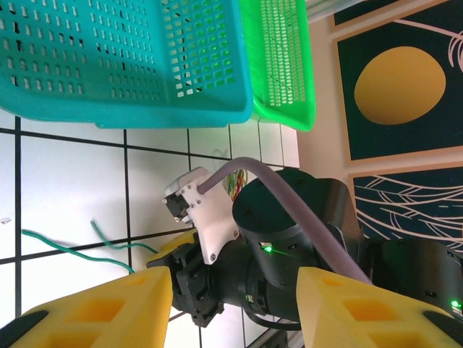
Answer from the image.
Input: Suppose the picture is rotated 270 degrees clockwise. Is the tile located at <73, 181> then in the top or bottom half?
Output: bottom
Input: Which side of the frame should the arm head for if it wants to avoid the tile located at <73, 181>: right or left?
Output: right
